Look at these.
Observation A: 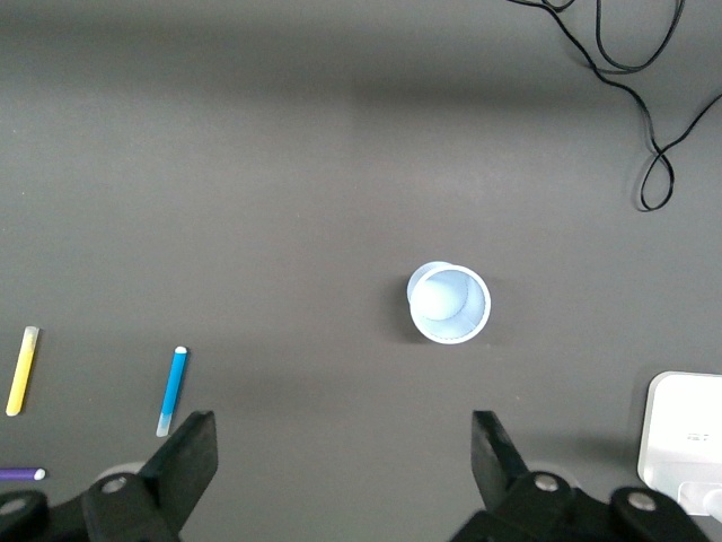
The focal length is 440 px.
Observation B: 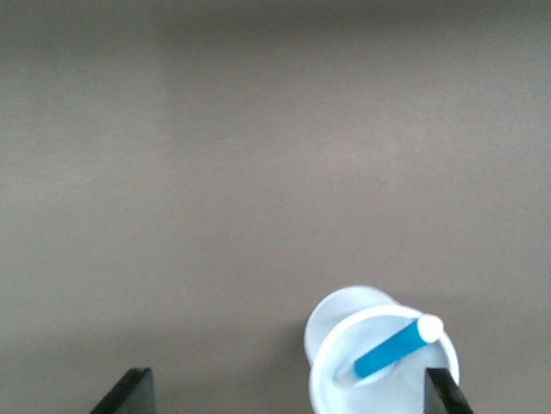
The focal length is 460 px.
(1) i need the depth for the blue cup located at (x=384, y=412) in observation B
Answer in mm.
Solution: 301
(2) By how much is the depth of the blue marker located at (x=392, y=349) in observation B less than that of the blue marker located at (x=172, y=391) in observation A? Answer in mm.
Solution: 317
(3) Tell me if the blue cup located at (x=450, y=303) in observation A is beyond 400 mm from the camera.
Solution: yes
